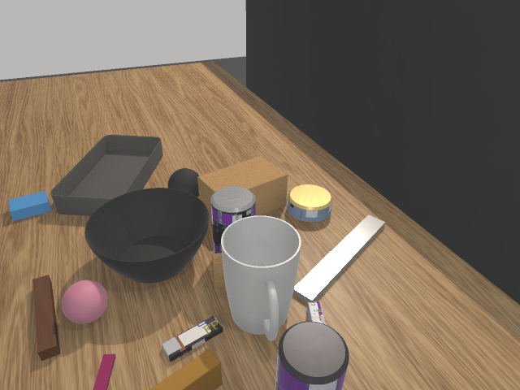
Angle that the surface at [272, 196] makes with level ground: 90 deg
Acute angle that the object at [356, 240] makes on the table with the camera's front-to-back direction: 39 deg
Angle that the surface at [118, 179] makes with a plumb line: 90 deg
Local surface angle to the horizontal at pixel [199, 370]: 1 deg
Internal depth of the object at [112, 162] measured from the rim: 1.6 inches
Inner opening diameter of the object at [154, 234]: 7.1 inches
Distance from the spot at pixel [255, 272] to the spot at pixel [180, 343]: 5.8 inches
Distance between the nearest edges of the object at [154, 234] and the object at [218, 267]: 0.9 inches
